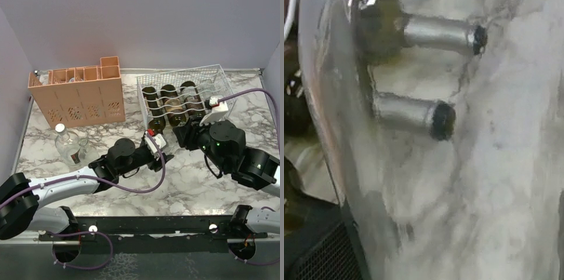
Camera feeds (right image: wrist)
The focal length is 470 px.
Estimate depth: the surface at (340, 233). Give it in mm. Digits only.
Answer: 106
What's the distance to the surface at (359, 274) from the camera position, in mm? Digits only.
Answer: 115
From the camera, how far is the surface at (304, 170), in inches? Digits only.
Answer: 15.6
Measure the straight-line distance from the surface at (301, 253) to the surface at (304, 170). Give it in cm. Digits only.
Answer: 30.9
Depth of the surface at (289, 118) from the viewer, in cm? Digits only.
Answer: 35.5
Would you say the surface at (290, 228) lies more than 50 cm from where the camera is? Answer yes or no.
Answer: no
